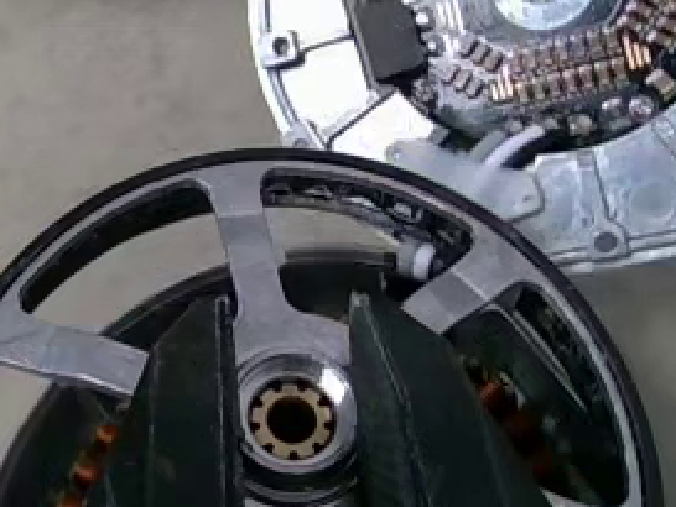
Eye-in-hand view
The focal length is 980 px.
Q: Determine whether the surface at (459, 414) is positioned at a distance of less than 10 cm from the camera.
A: yes
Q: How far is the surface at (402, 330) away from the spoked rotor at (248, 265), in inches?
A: 0.8 in
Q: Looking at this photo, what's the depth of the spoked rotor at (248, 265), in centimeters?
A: 10.1 cm
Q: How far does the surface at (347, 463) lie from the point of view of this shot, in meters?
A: 0.088 m
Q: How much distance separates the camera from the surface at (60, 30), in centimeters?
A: 23.6 cm
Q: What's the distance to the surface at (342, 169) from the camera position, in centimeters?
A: 10.7 cm
